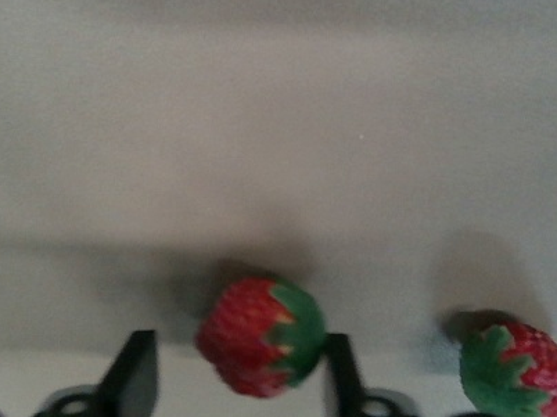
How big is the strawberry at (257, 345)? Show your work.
Real size ≈ 3.1 cm
Endpoints: (230, 387), (297, 287)
Size in pixels = √((297 - 230)² + (387 - 287)²) = 120 px
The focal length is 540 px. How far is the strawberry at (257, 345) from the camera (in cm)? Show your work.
Distance from the camera = focal length · real size / size in pixels = 540 · 3.1 / 120 = 13.9 cm
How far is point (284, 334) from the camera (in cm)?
13.5
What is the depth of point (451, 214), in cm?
14.6
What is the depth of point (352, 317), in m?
0.16
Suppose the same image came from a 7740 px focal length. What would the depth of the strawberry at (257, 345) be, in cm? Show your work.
Distance from the camera = focal length · real size / size in pixels = 7740 · 3.1 / 120 = 199.9 cm
